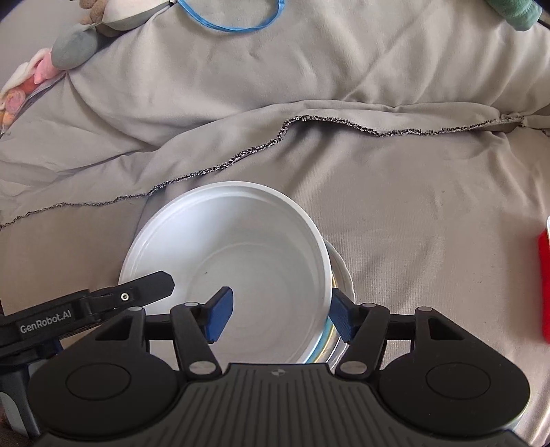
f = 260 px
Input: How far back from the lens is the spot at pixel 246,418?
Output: The spot at pixel 246,418 sits about 40 millimetres away.
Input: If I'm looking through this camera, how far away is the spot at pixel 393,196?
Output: Around 299 millimetres.
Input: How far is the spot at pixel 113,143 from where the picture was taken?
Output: About 484 millimetres.
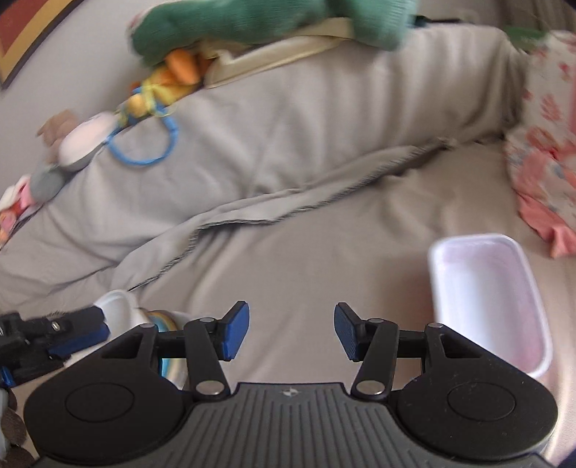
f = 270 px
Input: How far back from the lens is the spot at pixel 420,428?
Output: The spot at pixel 420,428 sits about 39 millimetres away.
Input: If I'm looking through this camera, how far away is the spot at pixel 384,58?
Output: Around 419 millimetres.
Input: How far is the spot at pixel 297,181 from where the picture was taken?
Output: About 555 millimetres.
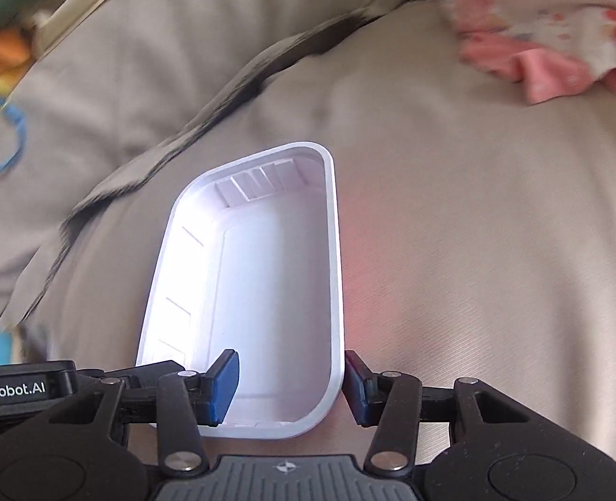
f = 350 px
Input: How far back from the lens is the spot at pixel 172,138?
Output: The spot at pixel 172,138 sits about 493 millimetres away.
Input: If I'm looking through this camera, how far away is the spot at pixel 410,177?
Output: Around 211 millimetres.
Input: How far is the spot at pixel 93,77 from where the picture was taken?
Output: About 404 millimetres.
